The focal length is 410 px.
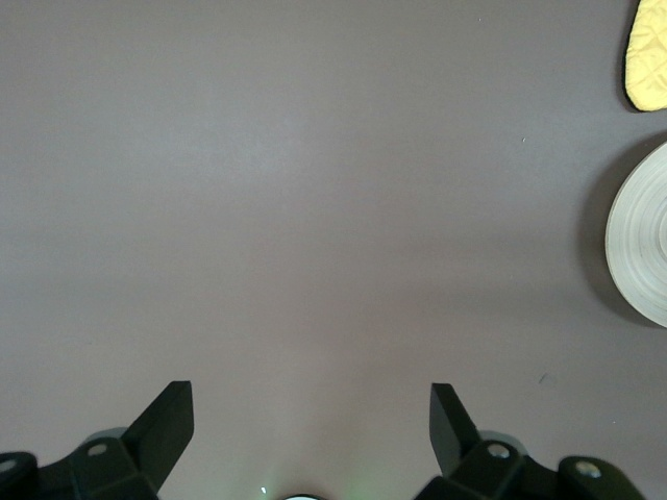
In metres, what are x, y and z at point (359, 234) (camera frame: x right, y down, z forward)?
(0.034, -0.030, 0.628)

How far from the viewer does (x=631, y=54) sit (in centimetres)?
55.0

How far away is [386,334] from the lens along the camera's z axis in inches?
25.65

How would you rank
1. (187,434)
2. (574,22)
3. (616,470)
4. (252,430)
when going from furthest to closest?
1. (252,430)
2. (574,22)
3. (187,434)
4. (616,470)

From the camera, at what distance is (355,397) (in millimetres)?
673

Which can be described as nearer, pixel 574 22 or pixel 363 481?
pixel 574 22

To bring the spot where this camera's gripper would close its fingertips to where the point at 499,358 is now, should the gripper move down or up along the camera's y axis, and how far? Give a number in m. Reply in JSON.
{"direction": "down", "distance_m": 0.105}

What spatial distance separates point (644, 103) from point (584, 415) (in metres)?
0.48

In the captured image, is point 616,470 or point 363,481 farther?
point 363,481

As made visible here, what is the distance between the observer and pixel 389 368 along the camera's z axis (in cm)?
66.1

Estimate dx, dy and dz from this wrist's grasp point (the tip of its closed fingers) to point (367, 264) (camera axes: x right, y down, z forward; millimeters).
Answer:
(58, -47, 470)

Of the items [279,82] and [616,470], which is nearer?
[616,470]

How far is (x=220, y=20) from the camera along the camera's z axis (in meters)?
0.59

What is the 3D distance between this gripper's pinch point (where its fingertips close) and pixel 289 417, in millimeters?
571

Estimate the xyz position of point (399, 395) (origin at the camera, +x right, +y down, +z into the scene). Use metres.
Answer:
(0.104, 0.233, 0.667)

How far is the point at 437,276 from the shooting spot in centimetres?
63.0

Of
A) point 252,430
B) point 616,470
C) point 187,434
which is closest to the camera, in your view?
point 616,470

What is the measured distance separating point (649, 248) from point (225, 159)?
2.113 ft

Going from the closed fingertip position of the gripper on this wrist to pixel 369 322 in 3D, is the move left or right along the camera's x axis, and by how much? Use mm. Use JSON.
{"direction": "right", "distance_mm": 63}

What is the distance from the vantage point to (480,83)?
1.907 feet

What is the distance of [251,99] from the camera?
607 millimetres

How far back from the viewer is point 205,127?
0.62 meters

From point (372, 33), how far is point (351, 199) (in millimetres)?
240

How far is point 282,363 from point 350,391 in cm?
12.2

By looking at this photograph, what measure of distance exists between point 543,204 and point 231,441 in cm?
64.5

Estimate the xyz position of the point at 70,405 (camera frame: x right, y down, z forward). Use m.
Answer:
(-0.477, 0.271, 0.716)

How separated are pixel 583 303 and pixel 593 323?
37 mm
